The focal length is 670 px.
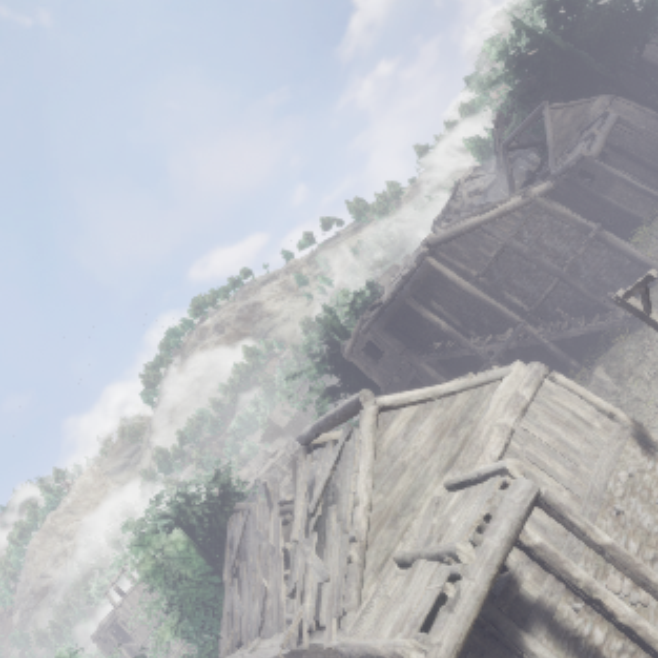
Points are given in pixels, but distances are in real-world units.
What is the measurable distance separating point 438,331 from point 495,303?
4.25 meters

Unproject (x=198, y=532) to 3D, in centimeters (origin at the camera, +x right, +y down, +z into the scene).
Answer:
(-678, 1001, 3523)

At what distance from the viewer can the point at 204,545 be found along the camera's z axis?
1391 inches

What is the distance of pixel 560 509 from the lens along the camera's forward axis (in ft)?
51.1

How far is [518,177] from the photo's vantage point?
71.2 m

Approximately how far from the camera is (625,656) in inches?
660

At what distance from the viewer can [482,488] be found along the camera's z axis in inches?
635

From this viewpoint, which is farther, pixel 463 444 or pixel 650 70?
pixel 650 70

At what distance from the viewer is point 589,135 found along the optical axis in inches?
1597

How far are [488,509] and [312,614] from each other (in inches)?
195

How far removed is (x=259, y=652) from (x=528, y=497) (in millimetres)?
10691

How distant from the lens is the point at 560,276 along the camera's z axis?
33.9 metres

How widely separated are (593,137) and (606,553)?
3124cm

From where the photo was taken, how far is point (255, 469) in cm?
7726

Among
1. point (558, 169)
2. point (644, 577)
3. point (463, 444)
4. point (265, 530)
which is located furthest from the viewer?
point (558, 169)

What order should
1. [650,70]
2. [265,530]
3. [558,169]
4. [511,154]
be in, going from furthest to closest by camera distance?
1. [511,154]
2. [650,70]
3. [558,169]
4. [265,530]

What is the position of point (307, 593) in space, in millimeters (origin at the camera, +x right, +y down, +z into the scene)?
(-651, 6175, 17364)

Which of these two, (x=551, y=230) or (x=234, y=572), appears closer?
(x=234, y=572)

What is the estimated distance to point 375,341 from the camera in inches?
1407

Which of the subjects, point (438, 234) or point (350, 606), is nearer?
point (350, 606)

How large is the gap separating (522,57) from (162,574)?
43004 millimetres

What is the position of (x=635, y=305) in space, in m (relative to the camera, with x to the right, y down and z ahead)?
(7.97, -0.81, 19.33)

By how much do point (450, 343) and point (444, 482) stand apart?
19.3 m
